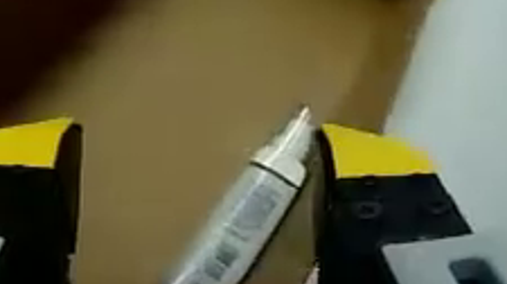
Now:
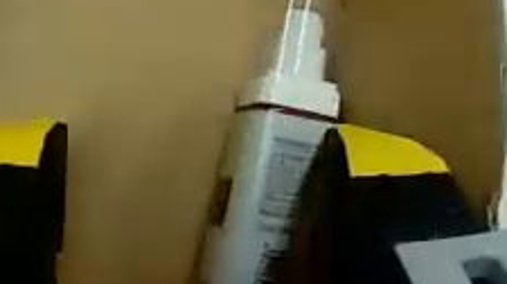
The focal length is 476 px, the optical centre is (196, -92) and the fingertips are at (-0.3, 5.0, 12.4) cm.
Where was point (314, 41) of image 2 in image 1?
[305, 139]
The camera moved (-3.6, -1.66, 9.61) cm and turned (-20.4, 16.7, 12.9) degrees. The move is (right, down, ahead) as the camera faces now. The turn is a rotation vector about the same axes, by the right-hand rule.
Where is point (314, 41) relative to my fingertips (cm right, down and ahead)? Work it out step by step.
Match in image 1: (305, 139)
Lens distortion: too large to triangulate
Depth by eye ≈ 14.3 cm
Right of the camera ≈ 3.7 cm
Down from the camera ≈ 4.2 cm
From the fingertips = (right, down, depth) - fingertips = (3.7, 4.2, 14.3) - (-0.3, 5.0, 12.4) = (4.0, -0.8, 1.9) cm
Is that point where the fingertips would close? no
